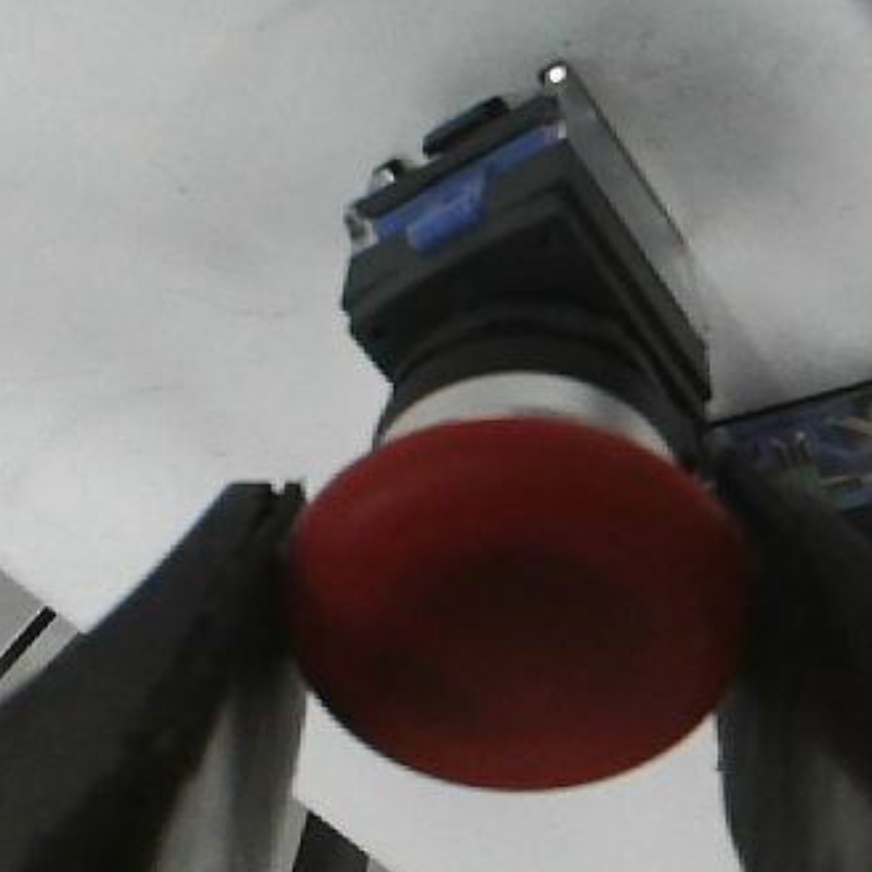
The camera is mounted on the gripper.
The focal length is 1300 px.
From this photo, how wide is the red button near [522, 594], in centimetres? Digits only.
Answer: 3.8
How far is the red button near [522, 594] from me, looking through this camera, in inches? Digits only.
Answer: 4.1
